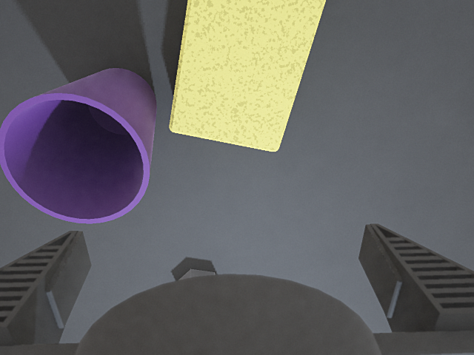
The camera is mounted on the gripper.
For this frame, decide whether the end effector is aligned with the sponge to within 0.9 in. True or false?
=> false
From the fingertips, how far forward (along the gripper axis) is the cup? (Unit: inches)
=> 4.7 in
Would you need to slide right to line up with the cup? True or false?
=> false
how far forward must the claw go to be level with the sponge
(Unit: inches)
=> 4.4 in
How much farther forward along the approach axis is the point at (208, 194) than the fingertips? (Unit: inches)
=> 6.1 in
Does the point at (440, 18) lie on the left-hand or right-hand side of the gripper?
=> right
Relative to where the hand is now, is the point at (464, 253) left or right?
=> right
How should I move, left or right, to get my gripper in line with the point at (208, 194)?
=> left
